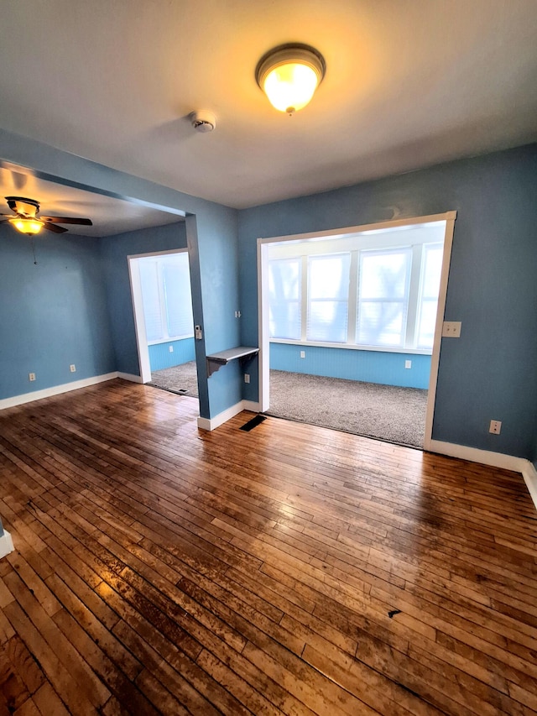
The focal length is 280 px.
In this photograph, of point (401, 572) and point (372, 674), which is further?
point (401, 572)

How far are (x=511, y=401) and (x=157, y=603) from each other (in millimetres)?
2934

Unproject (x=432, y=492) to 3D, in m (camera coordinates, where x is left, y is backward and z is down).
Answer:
(-1.30, -2.21, 1.07)

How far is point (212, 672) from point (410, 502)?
163 cm

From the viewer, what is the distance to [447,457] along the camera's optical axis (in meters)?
2.64

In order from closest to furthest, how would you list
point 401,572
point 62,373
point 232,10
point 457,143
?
1. point 232,10
2. point 401,572
3. point 457,143
4. point 62,373

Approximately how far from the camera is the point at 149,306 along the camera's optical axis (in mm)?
5570

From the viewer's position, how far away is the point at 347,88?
1.37m

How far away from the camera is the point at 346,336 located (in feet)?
16.6

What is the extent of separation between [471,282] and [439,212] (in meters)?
0.65

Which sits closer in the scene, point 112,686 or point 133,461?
point 112,686

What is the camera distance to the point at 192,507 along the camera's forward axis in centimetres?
210

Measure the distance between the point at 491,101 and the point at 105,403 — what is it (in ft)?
16.3

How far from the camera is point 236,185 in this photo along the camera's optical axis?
8.50 ft

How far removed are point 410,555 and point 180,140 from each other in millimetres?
2983

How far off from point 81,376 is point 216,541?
172 inches

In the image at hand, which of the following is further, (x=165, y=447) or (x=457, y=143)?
(x=165, y=447)

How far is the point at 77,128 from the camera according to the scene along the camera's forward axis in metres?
1.64

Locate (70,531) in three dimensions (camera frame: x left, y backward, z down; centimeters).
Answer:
(135, -190, 119)

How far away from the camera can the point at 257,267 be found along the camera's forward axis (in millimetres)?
3379

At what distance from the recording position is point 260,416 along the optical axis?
3621 millimetres

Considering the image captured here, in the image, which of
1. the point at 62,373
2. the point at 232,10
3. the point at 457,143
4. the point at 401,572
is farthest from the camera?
the point at 62,373

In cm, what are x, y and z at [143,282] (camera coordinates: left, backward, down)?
(243, -541, -147)
